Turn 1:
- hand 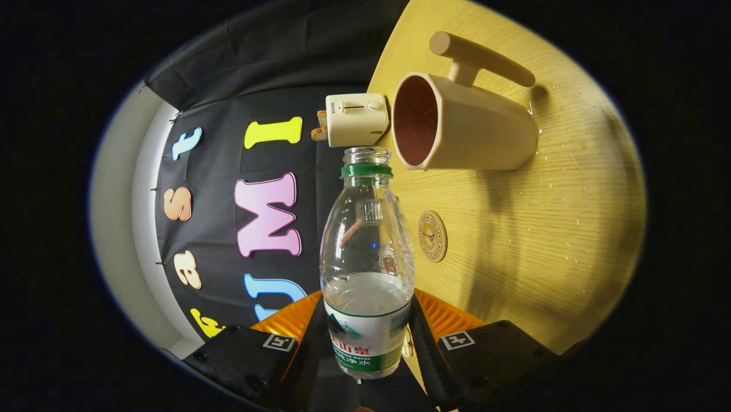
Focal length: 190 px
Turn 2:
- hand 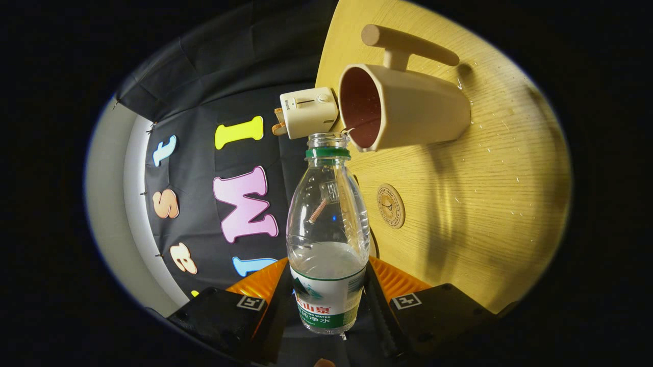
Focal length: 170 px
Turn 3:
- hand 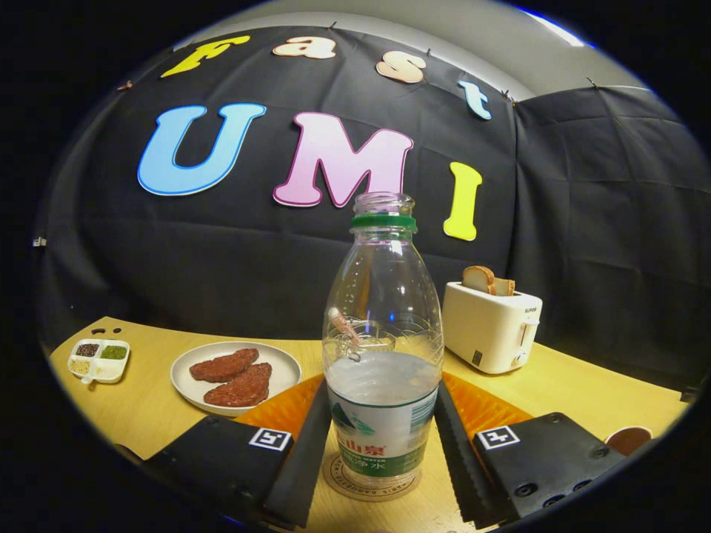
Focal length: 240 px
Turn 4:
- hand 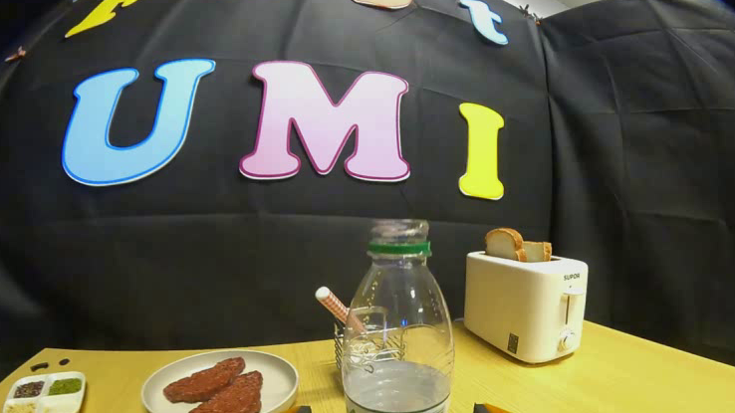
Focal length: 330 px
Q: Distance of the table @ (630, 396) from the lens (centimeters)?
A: 22.6 centimeters.
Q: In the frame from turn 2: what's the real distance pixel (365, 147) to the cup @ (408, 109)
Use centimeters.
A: 4.7 centimeters.
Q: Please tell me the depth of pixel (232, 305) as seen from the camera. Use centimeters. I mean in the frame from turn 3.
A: 48.2 centimeters.
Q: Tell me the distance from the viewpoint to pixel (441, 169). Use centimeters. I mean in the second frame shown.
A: 15.9 centimeters.
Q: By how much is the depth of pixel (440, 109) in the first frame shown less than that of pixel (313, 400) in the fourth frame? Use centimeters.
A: 21.0 centimeters.
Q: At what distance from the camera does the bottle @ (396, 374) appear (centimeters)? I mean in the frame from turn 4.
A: 12.6 centimeters.
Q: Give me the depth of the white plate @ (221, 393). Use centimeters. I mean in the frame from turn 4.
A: 29.2 centimeters.
